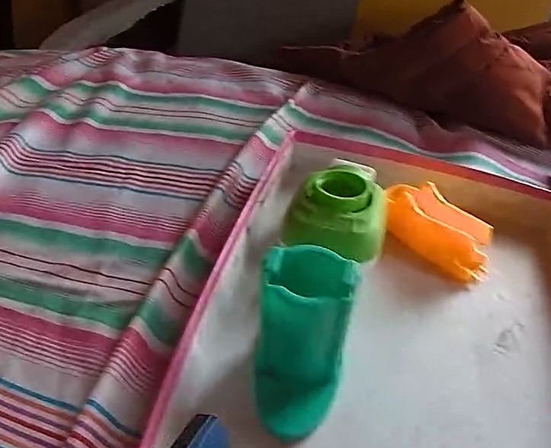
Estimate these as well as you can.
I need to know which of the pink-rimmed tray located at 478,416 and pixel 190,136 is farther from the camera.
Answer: pixel 190,136
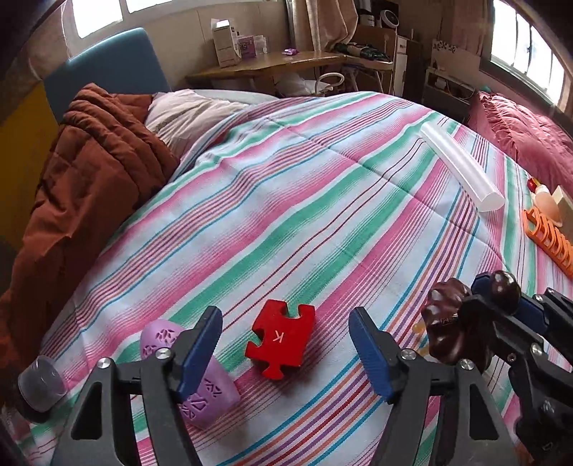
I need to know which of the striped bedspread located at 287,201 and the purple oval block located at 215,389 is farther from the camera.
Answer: striped bedspread
